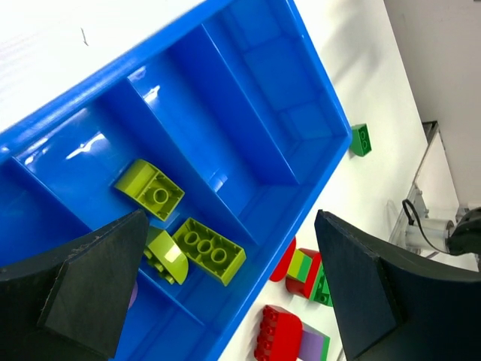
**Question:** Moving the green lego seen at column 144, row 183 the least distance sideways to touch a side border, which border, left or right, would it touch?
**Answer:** Left.

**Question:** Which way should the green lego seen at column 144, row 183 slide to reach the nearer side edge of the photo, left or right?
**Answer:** Left.

